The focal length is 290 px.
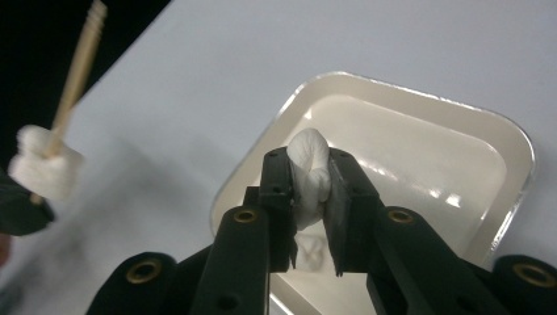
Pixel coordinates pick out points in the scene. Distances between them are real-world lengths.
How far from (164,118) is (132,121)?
56mm

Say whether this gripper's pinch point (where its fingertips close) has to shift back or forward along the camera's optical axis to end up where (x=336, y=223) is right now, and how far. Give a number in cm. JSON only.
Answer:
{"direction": "back", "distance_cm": 2.7}

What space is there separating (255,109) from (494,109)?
17.6 cm

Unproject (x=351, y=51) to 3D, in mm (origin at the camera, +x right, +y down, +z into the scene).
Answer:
(63, -91, 245)

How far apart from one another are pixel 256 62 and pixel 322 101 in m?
0.10

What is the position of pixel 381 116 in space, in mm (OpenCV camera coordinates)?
(73, -29, 201)

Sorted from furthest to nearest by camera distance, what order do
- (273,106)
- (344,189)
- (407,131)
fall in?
(273,106) → (407,131) → (344,189)

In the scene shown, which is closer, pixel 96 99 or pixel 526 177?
pixel 526 177

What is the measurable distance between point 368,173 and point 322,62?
118 mm

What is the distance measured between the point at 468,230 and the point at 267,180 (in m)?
0.12

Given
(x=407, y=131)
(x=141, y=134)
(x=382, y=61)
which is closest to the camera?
(x=407, y=131)

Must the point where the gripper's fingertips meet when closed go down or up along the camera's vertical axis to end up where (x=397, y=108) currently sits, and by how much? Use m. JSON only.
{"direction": "up", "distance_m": 0.040}

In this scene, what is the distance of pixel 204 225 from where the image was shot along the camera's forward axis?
22.1 centimetres

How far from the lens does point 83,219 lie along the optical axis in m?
0.29

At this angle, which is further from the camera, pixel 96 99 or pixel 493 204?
pixel 96 99

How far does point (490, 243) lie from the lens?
12.7cm

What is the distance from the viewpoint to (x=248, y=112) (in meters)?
0.26

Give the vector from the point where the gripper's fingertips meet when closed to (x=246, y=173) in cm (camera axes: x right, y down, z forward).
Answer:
(-3.2, 0.6, 10.0)

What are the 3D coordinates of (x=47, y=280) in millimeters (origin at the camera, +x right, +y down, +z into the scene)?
(-215, 115, 265)

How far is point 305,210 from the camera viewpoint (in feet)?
0.31

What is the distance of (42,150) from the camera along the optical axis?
0.17 m

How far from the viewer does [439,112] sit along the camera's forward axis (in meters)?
0.17

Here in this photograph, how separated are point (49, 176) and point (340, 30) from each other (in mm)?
253

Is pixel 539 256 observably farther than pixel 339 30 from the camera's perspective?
No

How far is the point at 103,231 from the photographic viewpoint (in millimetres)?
265

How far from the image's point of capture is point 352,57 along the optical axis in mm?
241

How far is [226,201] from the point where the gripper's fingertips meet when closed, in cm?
10.8
